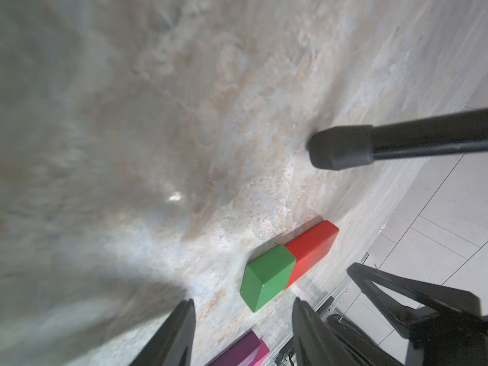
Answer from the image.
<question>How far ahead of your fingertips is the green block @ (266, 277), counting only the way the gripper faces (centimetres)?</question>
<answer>~1.8 centimetres.</answer>
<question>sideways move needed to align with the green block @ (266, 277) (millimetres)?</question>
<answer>11 millimetres right.</answer>
